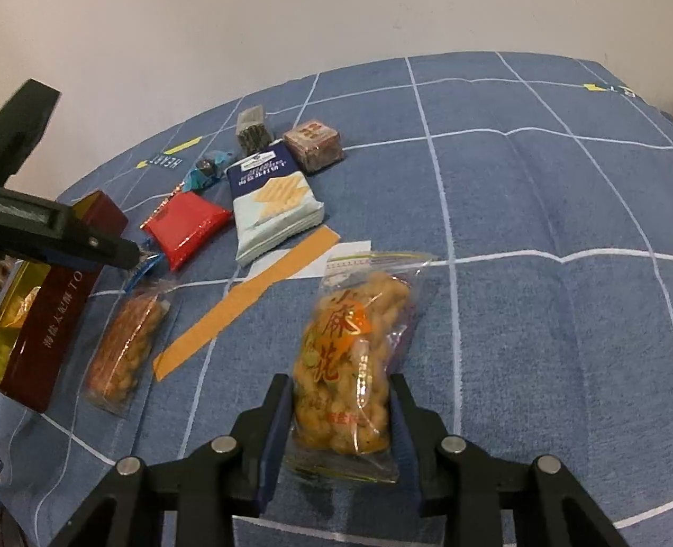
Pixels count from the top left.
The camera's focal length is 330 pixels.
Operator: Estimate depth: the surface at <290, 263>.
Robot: approximately 19 centimeters
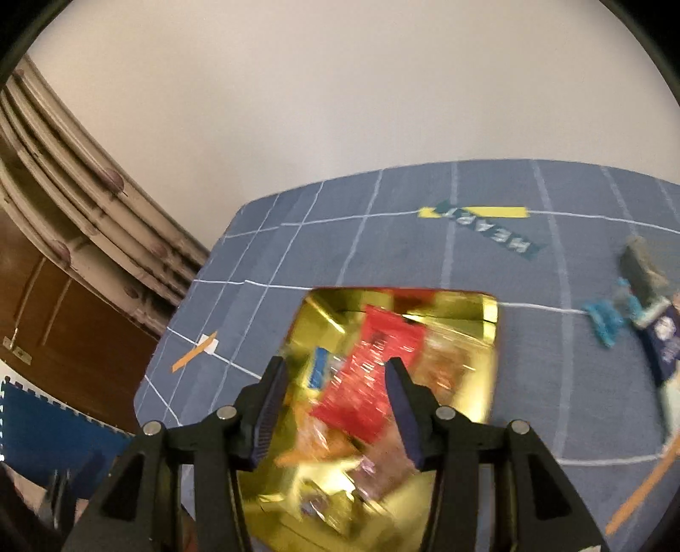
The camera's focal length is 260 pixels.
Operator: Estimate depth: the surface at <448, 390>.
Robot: approximately 17 centimeters
